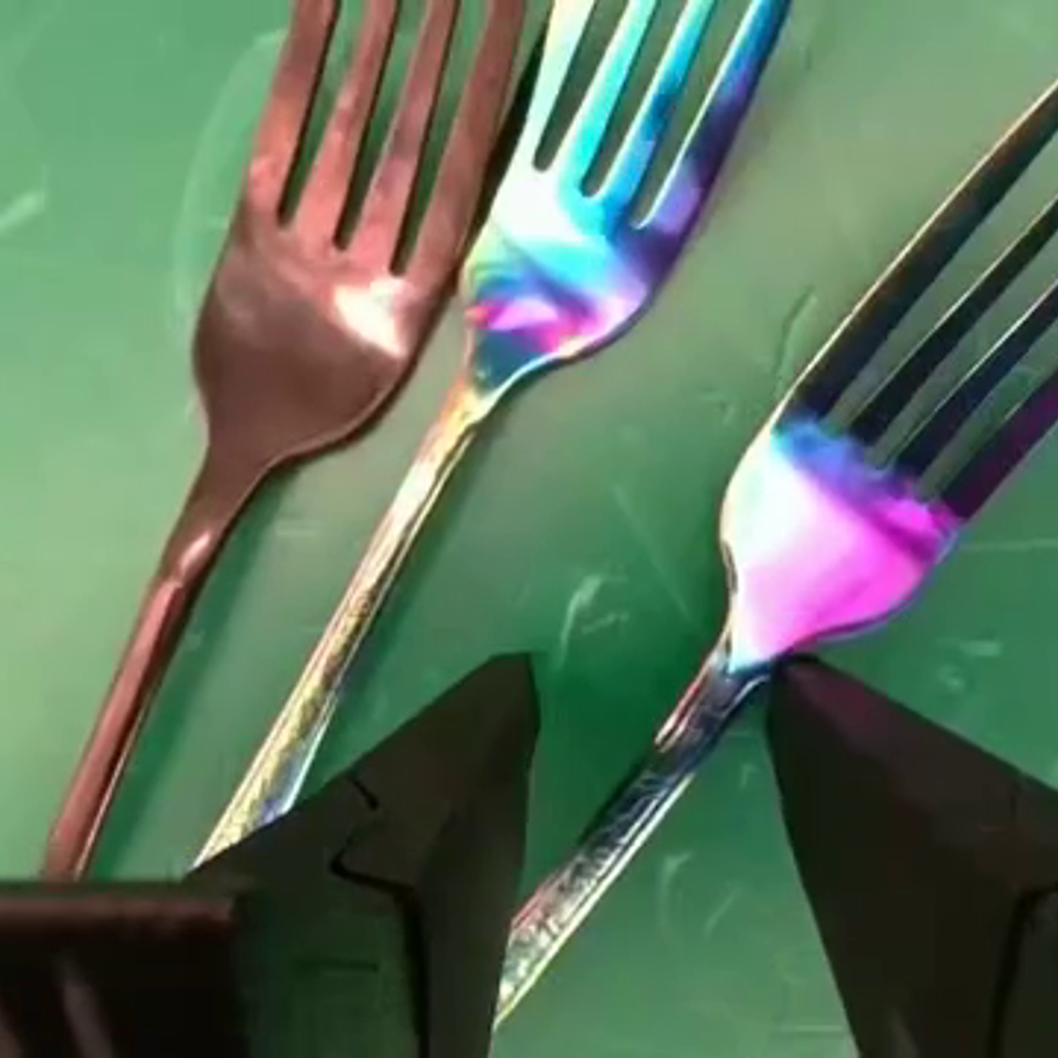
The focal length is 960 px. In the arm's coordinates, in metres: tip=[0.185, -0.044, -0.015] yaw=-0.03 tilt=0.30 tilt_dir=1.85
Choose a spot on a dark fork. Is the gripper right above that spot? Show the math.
Dark fork: at (280, 327)
Where the gripper would land: (660, 698)
Gap right in the picture ≈ -0.043 m
Gap up in the picture ≈ 0.042 m
Picture right, in the arm's axes = (cos(yaw), sin(yaw)) = (cos(-0.03), sin(-0.03)) = (1.000, -0.030)
Picture up, in the arm's axes = (-sin(yaw), cos(yaw)) = (0.030, 1.000)
Move = gap right × picture right + gap up × picture up = -0.043 × (1.000, -0.030) + 0.042 × (0.030, 1.000) = (-0.042, 0.043) m
Goal = tip + move = (0.185, -0.044) + (-0.042, 0.043) = (0.143, -0.001) m
Distance to move = √((-0.042)² + 0.043²) = 0.060 m
Lined up (within 0.02 m)? 0.060 ≥ 0.02, so no
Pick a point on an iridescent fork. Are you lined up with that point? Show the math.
Iridescent fork: at (912, 471)
Where the gripper would land: (660, 698)
Gap right in the picture ≈ 0.027 m
Gap up in the picture ≈ 0.026 m
Picture right, in the arm's axes = (cos(yaw), sin(yaw)) = (cos(-0.03), sin(-0.03)) = (1.000, -0.030)
Picture up, in the arm's axes = (-sin(yaw), cos(yaw)) = (0.030, 1.000)
Move = gap right × picture right + gap up × picture up = 0.027 × (1.000, -0.030) + 0.026 × (0.030, 1.000) = (0.028, 0.025) m
Goal = tip + move = (0.185, -0.044) + (0.028, 0.025) = (0.213, -0.019) m
Distance to move = √(0.028² + 0.025²) = 0.038 m
Lined up (within 0.02 m)? 0.038 ≥ 0.02, so no
